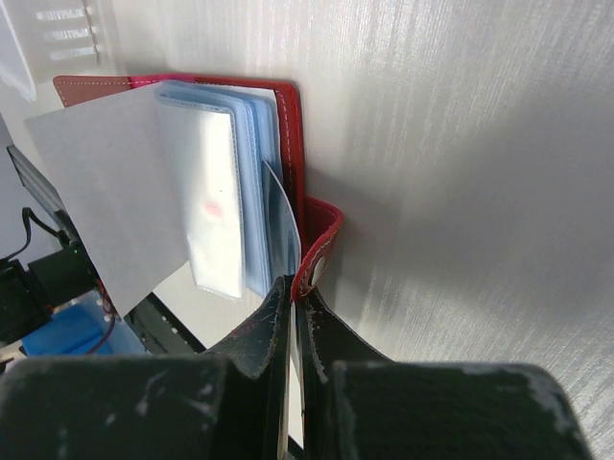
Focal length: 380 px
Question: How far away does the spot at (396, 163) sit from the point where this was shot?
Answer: ~11.2 cm.

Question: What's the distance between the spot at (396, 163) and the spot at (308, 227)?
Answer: ~4.8 cm.

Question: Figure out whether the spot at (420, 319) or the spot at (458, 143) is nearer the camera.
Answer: The spot at (458, 143).

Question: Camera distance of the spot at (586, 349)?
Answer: ~9.6 cm.

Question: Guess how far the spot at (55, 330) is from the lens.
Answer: ~67.8 cm.

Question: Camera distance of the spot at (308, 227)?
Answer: ~14.8 cm.

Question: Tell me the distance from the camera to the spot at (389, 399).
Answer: ~3.2 cm.

